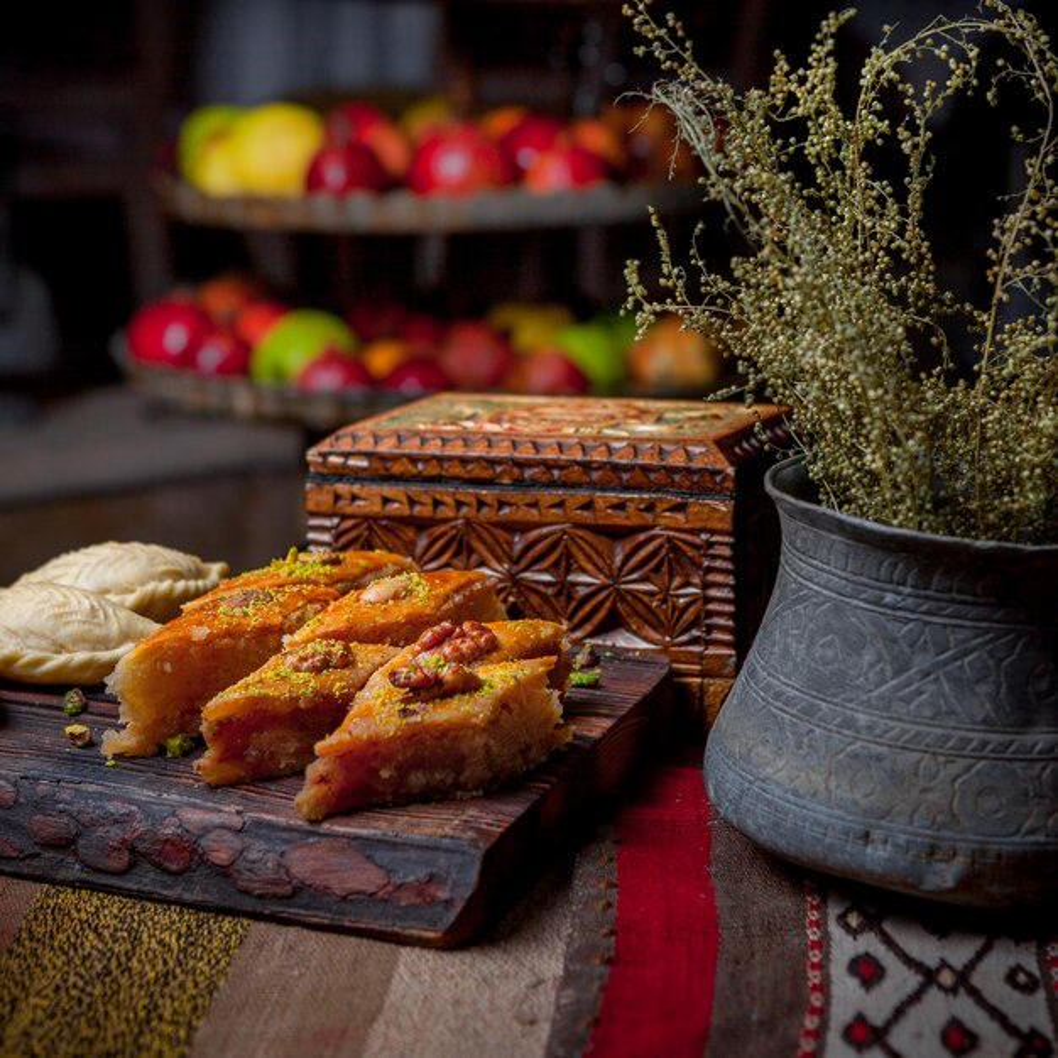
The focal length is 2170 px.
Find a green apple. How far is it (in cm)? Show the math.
Location: (299, 343)
Edges: (250, 365), (345, 323)
Span in the image = sqrt((345 - 250)^2 + (365 - 323)^2) = 104 px
Physical span: about 7.0 cm
Depth = focal length * physical span / span in the image = 2170 * 7.0 / 104 = 146.1 cm
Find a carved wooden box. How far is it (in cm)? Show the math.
Location: (573, 512)
Edges: (310, 452), (773, 563)
Span in the image = sqrt((773 - 310)^2 + (563 - 452)^2) = 476 px
Physical span: about 22.5 cm
Depth = focal length * physical span / span in the image = 2170 * 22.5 / 476 = 102.6 cm
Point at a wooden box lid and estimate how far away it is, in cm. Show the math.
Location: (555, 441)
Edges: (308, 452), (781, 438)
Span in the image = sqrt((781 - 308)^2 + (452 - 438)^2) = 473 px
Physical span: about 22.6 cm
Depth = focal length * physical span / span in the image = 2170 * 22.6 / 473 = 103.7 cm
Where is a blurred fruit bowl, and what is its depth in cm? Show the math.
Location: (389, 354)
Edges: (115, 349), (724, 364)
Span in the image = sqrt((724 - 115)^2 + (364 - 349)^2) = 609 px
Physical span: about 40.3 cm
Depth = focal length * physical span / span in the image = 2170 * 40.3 / 609 = 143.6 cm
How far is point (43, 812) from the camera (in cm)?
89.1
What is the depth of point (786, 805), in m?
0.854
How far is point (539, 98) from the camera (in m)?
1.851
